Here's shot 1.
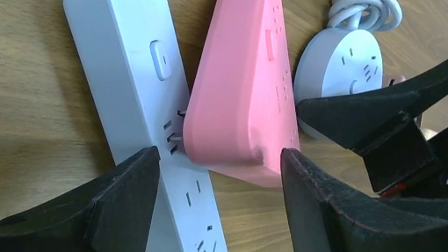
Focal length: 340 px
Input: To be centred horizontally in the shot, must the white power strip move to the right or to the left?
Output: Right.
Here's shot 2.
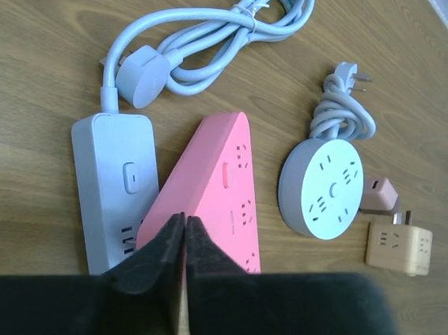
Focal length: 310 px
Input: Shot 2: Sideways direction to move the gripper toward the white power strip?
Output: Left.
